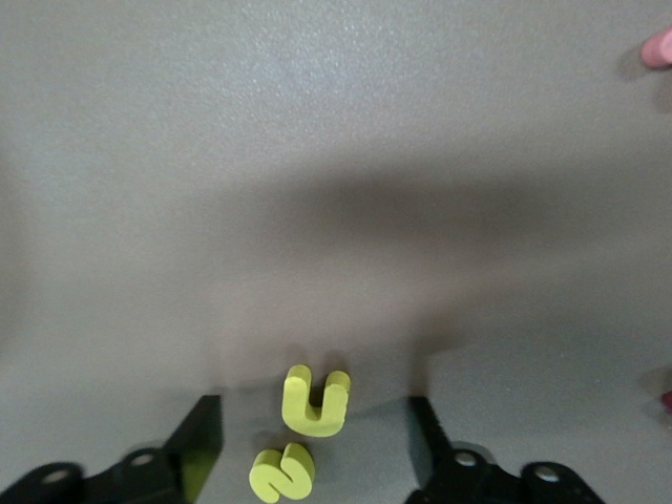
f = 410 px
Input: What depth does the camera see the spot at (x=253, y=93) at?
Output: 12.3 cm
Input: The spot at (x=333, y=228) is how far from the camera?
Output: 13.2 cm
Input: Quick sanity check: the spot at (x=393, y=186) more than 7 cm out from the camera? Yes or no?
Output: yes
Input: Which is farther from the spot the photo was taken from, the spot at (x=41, y=464) or the spot at (x=109, y=272)?
Output: the spot at (x=41, y=464)
